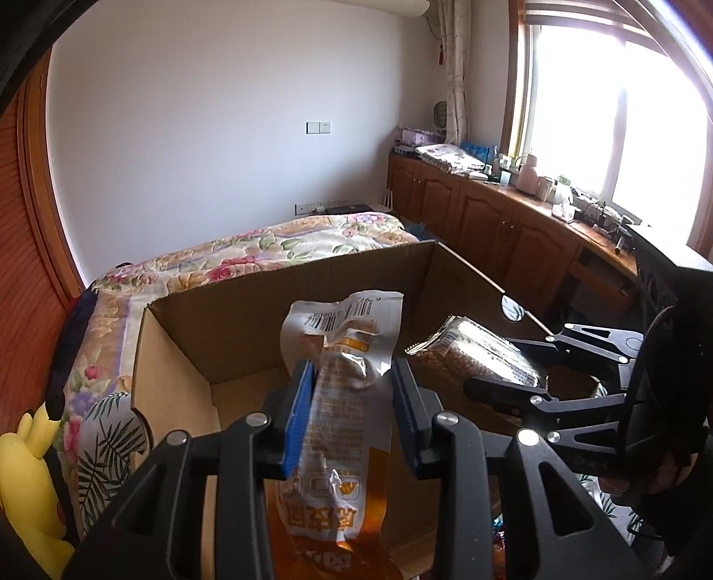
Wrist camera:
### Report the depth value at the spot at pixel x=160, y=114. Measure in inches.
41.0 in

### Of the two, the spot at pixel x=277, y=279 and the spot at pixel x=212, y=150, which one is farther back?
the spot at pixel x=212, y=150

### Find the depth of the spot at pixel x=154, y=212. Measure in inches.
54.6 in

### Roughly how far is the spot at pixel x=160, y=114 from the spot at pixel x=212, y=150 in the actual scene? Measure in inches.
17.9 in

